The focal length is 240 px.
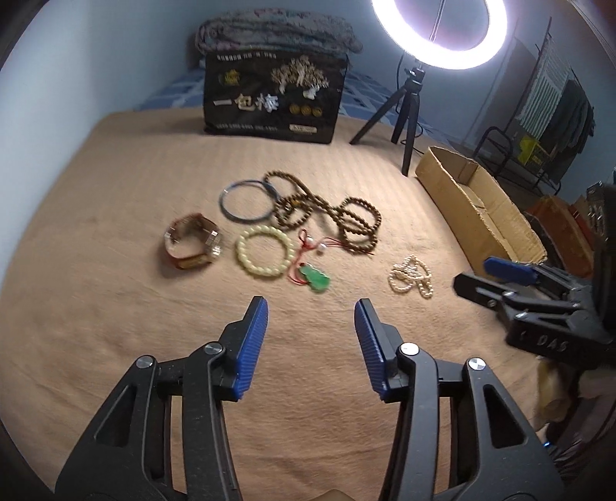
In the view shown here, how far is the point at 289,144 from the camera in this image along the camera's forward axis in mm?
380

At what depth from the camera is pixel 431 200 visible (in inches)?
14.14

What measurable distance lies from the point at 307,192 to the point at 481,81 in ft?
7.165

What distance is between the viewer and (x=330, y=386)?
0.532 feet

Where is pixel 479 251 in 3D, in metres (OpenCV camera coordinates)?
(0.230, 0.011, 0.259)

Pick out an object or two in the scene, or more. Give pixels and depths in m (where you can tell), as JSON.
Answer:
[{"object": "black snack bag", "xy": [273, 100], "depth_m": 0.346}, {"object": "tan blanket", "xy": [116, 231], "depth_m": 0.205}, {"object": "cream bead bracelet", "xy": [265, 251]}, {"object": "watch", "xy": [193, 243], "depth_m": 0.222}, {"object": "thin blue bangle", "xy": [246, 200]}, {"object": "pearl necklace", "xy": [412, 276]}]

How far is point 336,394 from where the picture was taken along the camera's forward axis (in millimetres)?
158

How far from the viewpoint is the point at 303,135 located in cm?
38.6

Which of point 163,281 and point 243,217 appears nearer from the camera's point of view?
point 163,281

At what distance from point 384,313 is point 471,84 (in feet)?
7.161

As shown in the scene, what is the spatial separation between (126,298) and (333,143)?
40.3 centimetres

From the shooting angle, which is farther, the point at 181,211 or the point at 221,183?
the point at 221,183

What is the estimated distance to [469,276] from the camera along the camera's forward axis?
0.463 feet

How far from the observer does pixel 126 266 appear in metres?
0.186

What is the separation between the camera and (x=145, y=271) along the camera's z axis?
0.188m

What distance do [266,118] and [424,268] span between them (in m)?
0.338

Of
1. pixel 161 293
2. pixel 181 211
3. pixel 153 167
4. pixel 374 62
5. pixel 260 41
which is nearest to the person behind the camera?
pixel 161 293

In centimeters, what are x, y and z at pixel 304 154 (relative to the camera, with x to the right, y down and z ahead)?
(-0.7, -14.4, 36.6)
